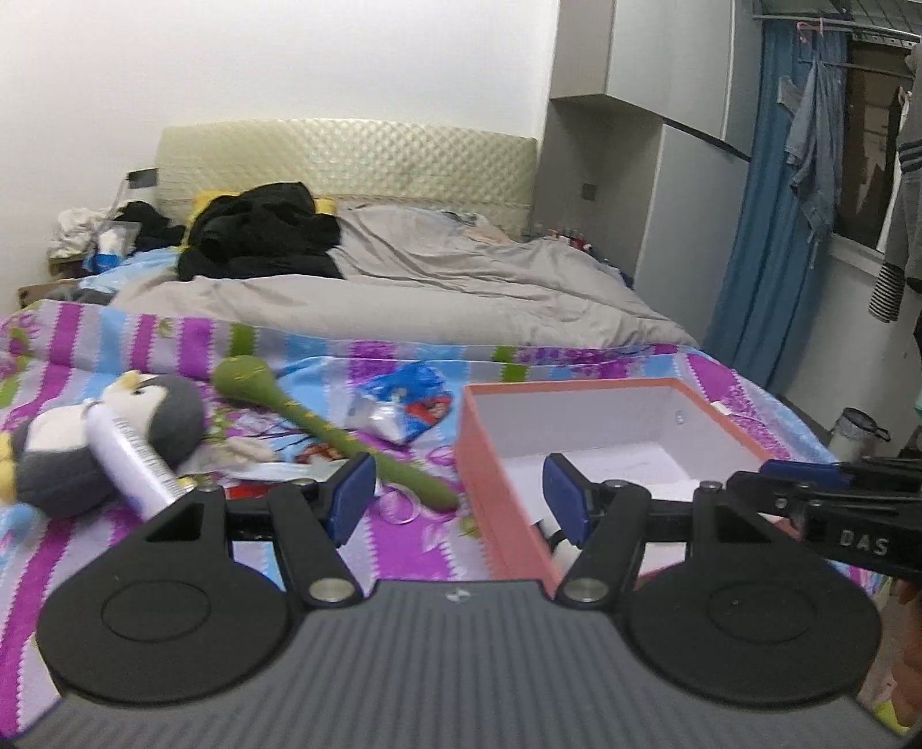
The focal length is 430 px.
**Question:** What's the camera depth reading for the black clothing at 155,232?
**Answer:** Roughly 149.4 cm.

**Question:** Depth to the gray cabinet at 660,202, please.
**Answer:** 187.6 cm from the camera.

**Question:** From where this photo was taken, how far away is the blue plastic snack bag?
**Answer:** 61.5 cm from the camera.

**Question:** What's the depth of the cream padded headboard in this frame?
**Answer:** About 204.5 cm from the camera.

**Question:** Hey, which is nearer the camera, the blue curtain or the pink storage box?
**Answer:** Should be the pink storage box.

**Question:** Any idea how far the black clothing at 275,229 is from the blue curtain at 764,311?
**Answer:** About 242.2 cm apart.

